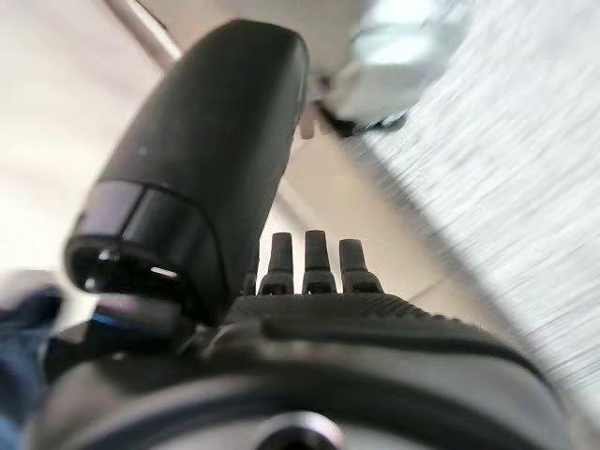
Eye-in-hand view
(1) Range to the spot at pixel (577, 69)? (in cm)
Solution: 40.6
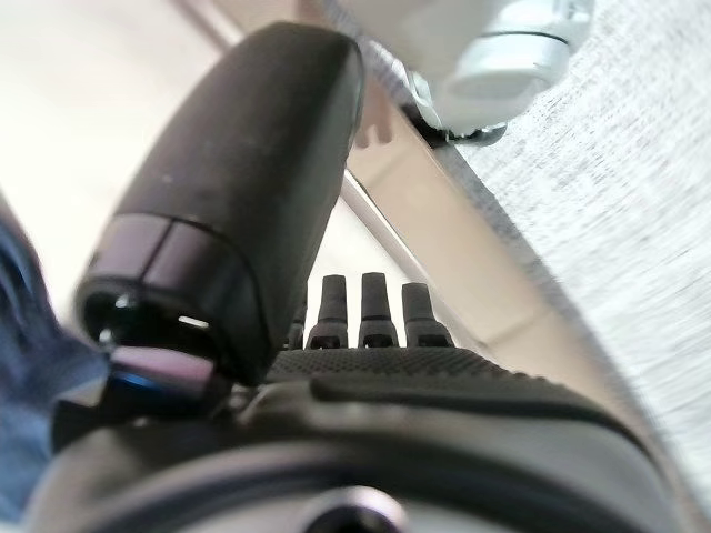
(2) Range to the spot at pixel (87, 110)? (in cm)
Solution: 25.3
